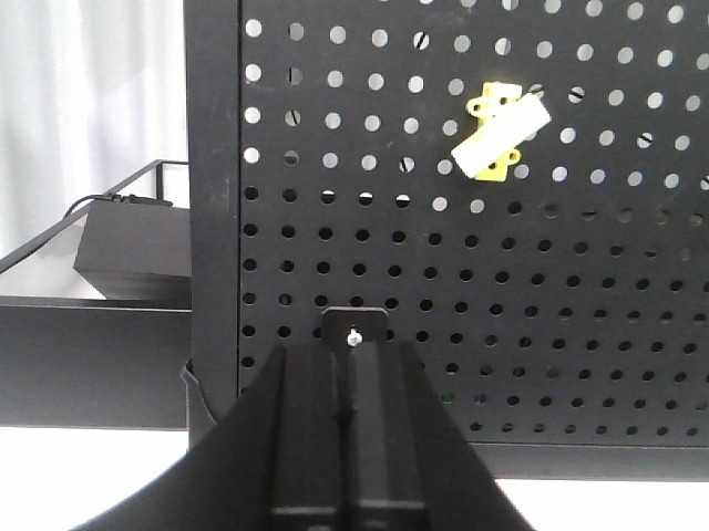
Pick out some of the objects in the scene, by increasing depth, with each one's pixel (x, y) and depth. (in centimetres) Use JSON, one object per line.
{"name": "white rectangular block", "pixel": [517, 121], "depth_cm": 20.3}
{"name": "yellow plastic part", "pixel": [495, 95], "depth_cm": 21.1}
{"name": "black perforated metal panel", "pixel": [565, 300], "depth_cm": 24.5}
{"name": "black metal box", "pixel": [131, 251], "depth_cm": 28.3}

